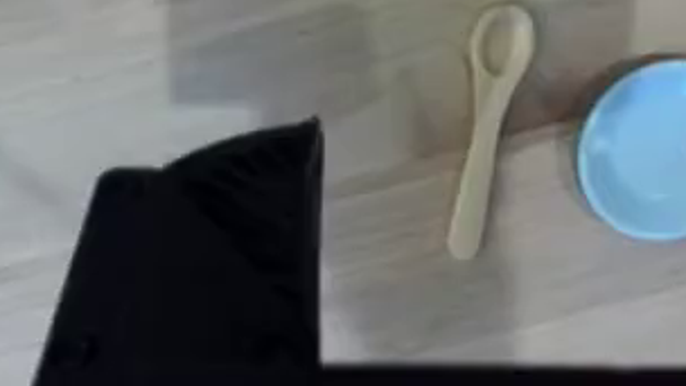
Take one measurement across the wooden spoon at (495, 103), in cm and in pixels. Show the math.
Physical size ~ 10.7 cm
Edge pixels: (480, 249), (506, 0)
Size in the image = sqrt((506 - 480)**2 + (249 - 0)**2) = 250 px
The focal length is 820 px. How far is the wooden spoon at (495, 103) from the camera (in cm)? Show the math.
Distance from the camera = focal length * physical size / size in the image = 820 * 10.7 / 250 = 35.1 cm
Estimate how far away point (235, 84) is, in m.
0.334
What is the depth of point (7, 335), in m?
0.352
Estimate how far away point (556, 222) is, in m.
0.358
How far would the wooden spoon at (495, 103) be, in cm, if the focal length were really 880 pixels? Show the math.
Distance from the camera = focal length * physical size / size in the image = 880 * 10.7 / 250 = 37.7 cm
